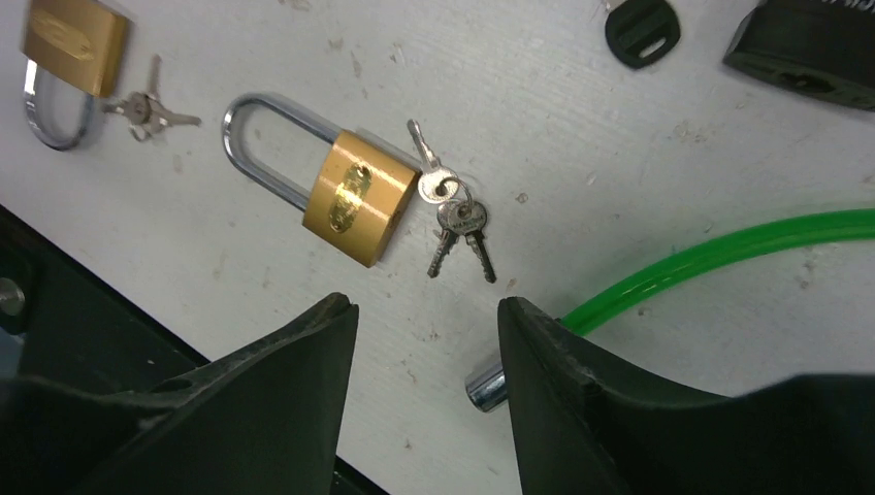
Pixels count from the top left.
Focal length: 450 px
With the key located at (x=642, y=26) and the long-shackled brass padlock located at (x=354, y=206) compared, the object at the smaller distance from the fingertips is the long-shackled brass padlock.
To reach the black padlock located at (x=803, y=41), the key would have to move horizontally in the image, toward the right.
In terms of distance from the viewer, the black padlock located at (x=803, y=41) is, compared with the long-shackled brass padlock located at (x=354, y=206), closer.
The black padlock located at (x=803, y=41) is the target; the vertical direction the long-shackled brass padlock located at (x=354, y=206) needs to travel in the image is up.
